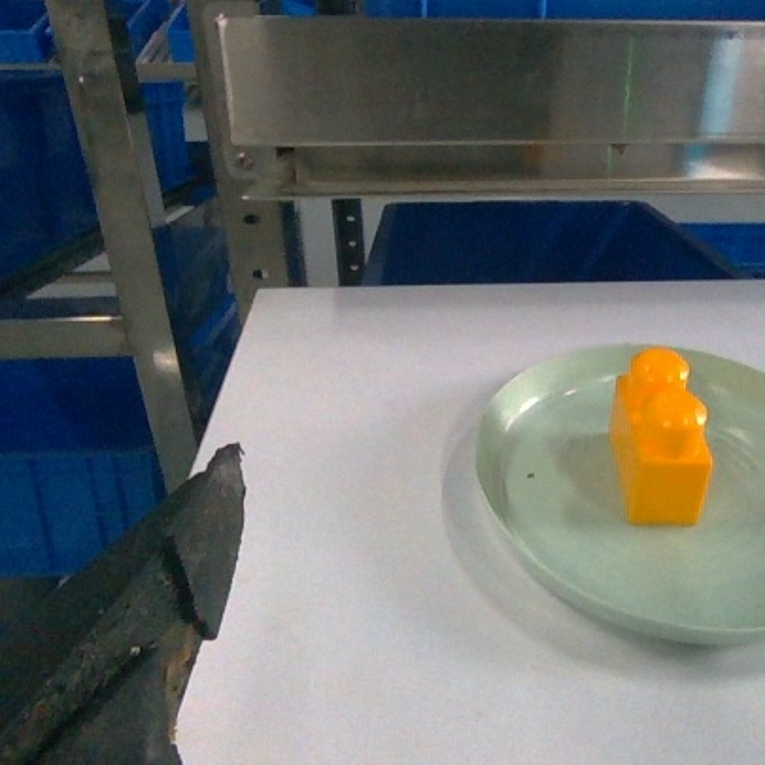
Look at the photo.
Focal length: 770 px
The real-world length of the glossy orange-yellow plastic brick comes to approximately 7.5 cm.
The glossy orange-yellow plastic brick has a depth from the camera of 31.4 cm.
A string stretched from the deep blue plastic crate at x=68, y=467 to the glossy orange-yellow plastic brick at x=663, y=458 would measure 73.4 cm.
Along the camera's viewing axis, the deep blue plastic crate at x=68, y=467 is 82.4 cm out.
